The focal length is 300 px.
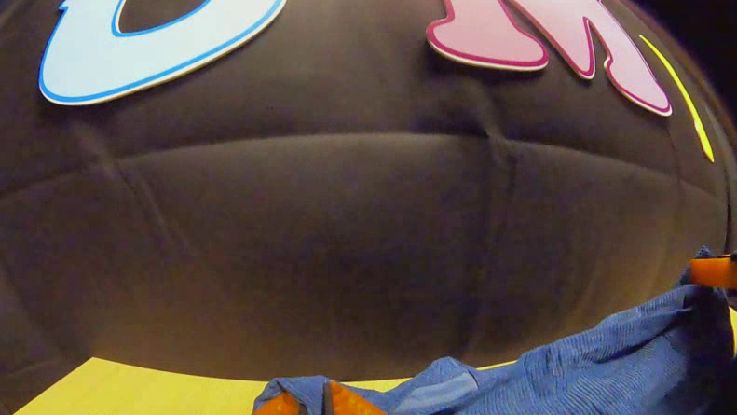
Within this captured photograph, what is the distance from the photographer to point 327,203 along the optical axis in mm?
200

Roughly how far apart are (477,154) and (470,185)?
26mm

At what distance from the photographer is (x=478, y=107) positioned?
0.645 ft

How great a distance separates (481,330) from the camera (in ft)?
0.737

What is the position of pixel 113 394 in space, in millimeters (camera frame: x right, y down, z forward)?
(-259, 211, 162)

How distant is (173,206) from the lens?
18.9 centimetres

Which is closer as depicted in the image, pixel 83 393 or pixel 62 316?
pixel 83 393

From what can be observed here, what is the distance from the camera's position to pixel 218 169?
18.9cm

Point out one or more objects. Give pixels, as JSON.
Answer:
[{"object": "blue garment", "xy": [555, 408]}]

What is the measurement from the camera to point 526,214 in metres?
0.210

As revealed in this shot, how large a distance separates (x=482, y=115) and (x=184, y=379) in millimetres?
389

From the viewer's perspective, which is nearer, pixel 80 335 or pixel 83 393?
pixel 83 393

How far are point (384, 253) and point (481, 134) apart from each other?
0.395ft

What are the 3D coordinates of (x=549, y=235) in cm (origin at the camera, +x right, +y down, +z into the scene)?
(15.0, 1.8, 21.2)

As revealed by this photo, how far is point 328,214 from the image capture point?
0.201 metres

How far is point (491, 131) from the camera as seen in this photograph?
0.200 m

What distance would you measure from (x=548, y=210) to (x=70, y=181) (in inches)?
16.34
